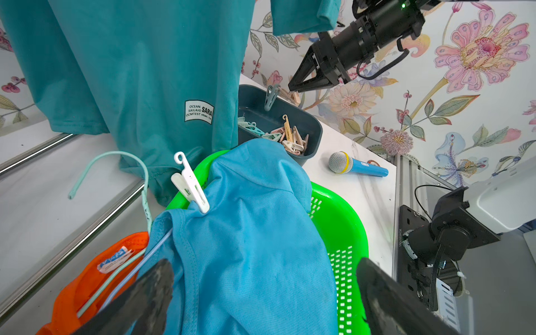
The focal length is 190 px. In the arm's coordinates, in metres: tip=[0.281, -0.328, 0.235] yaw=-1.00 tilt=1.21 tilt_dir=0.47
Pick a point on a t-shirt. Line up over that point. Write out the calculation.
T-shirt: pixel (246, 254)
Where the gripper would land: (234, 303)
Error right in the picture ≈ 0.011 m
Error up in the picture ≈ 0.045 m
Picture right, in the arm's axes = (cos(yaw), sin(yaw)) = (cos(-1.00), sin(-1.00)) = (0.540, -0.841)
Picture up, in the arm's axes = (-sin(yaw), cos(yaw)) = (0.841, 0.540)
Move = error right × picture right + error up × picture up = 0.011 × (0.540, -0.841) + 0.045 × (0.841, 0.540) = (0.044, 0.015) m
Goal = tip + move = (0.281, -0.328) + (0.044, 0.015) = (0.325, -0.313) m
Length of the move = √(0.044² + 0.015²) = 0.046 m
Lined up before the move (within 0.02 m)? 0.046 ≥ 0.02, so no
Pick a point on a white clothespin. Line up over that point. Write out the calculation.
White clothespin: pixel (185, 180)
Where the gripper would land: (234, 303)
Error right in the picture ≈ -0.071 m
Error up in the picture ≈ 0.105 m
Picture right, in the arm's axes = (cos(yaw), sin(yaw)) = (cos(-1.00), sin(-1.00)) = (0.540, -0.841)
Picture up, in the arm's axes = (-sin(yaw), cos(yaw)) = (0.841, 0.540)
Move = error right × picture right + error up × picture up = -0.071 × (0.540, -0.841) + 0.105 × (0.841, 0.540) = (0.050, 0.116) m
Goal = tip + move = (0.281, -0.328) + (0.050, 0.116) = (0.331, -0.212) m
Length of the move = √(0.050² + 0.116²) = 0.126 m
Lined up before the move (within 0.02 m)? 0.126 ≥ 0.02, so no
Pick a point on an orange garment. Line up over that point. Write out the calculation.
Orange garment: pixel (79, 291)
Where the gripper would land: (234, 303)
Error right in the picture ≈ -0.123 m
Error up in the picture ≈ 0.002 m
Picture right, in the arm's axes = (cos(yaw), sin(yaw)) = (cos(-1.00), sin(-1.00)) = (0.540, -0.841)
Picture up, in the arm's axes = (-sin(yaw), cos(yaw)) = (0.841, 0.540)
Move = error right × picture right + error up × picture up = -0.123 × (0.540, -0.841) + 0.002 × (0.841, 0.540) = (-0.065, 0.105) m
Goal = tip + move = (0.281, -0.328) + (-0.065, 0.105) = (0.216, -0.223) m
Length of the move = √((-0.065)² + 0.105²) = 0.123 m
Lined up before the move (within 0.02 m)? 0.123 ≥ 0.02, so no
